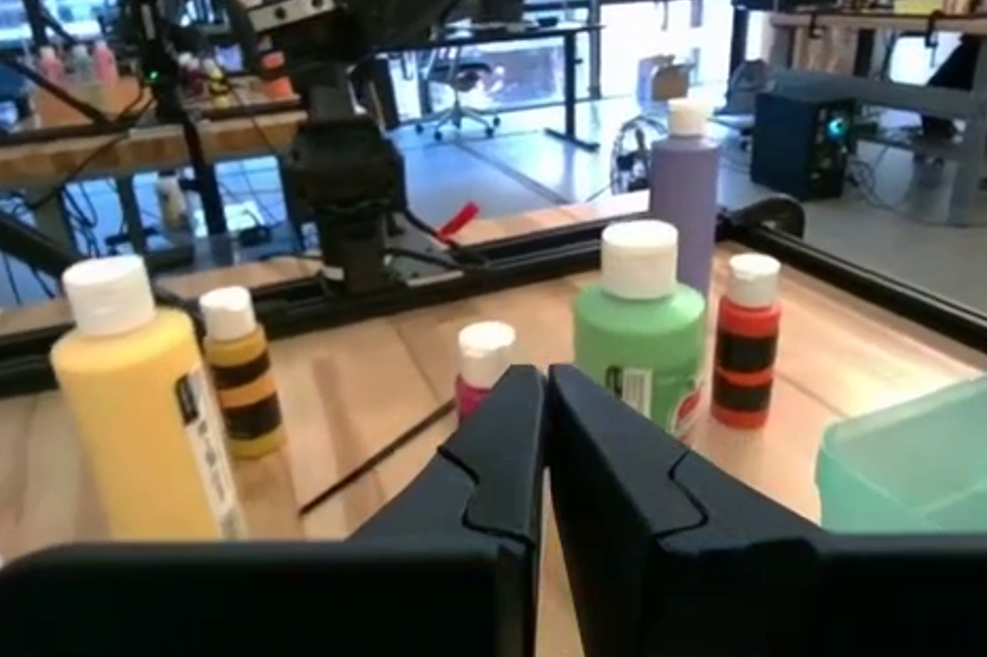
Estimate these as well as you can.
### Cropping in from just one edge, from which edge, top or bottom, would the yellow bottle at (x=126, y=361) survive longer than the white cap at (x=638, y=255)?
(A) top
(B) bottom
A

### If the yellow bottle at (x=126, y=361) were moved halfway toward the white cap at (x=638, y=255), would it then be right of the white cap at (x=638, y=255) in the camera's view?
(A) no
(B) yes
A

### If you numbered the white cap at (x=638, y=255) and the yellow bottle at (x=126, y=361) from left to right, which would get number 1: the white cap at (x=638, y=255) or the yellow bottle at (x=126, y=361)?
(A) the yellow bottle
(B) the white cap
A

